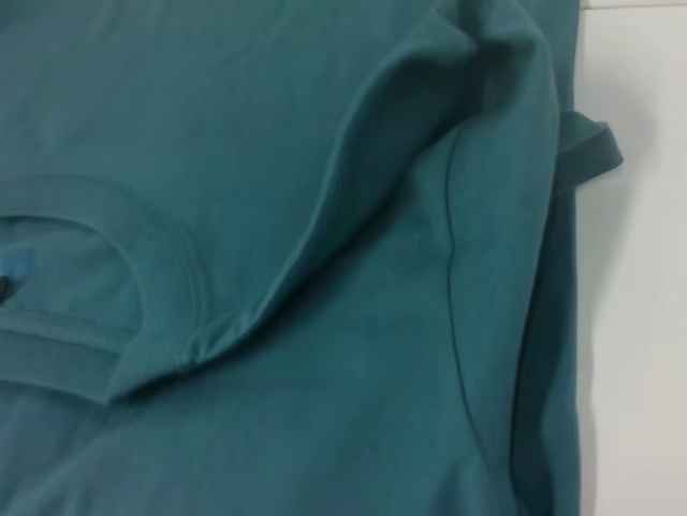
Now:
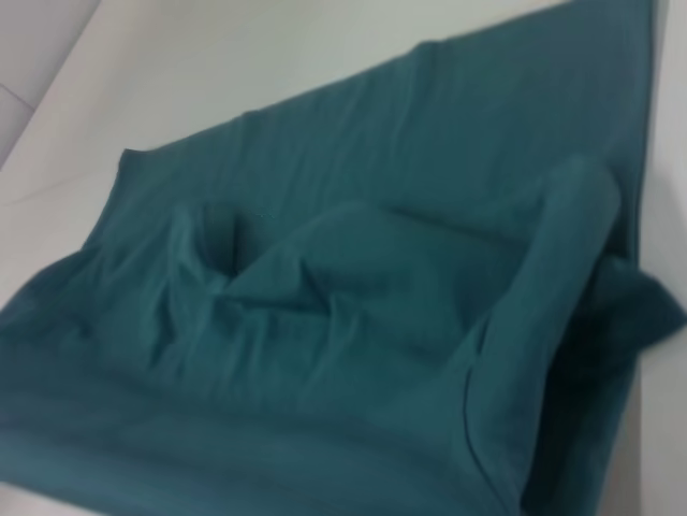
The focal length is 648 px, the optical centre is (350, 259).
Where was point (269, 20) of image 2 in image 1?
out of view
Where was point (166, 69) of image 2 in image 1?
out of view
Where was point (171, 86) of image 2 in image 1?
out of view
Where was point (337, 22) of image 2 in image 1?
out of view
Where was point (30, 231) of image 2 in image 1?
out of view
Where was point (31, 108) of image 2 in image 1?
out of view
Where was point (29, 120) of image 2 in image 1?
out of view
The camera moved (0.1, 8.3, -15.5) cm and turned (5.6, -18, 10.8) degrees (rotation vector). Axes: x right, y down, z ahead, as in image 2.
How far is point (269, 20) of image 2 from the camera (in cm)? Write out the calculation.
In image 1: out of view, so can't triangulate
Estimated depth ≈ 70.5 cm
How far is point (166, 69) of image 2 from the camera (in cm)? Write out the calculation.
In image 1: out of view, so can't triangulate
Estimated depth ≈ 81.0 cm
